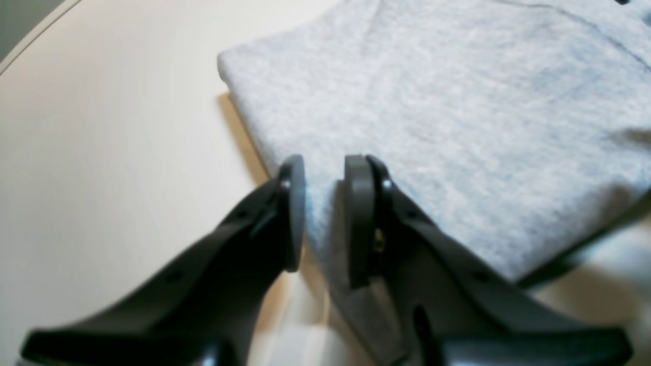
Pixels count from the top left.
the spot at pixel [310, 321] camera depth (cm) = 12
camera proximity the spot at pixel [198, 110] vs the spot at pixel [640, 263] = spot at pixel [640, 263]
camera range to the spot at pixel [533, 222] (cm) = 10
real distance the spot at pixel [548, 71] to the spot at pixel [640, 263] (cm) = 8
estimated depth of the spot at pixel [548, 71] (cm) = 12
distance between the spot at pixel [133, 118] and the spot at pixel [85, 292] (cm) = 13
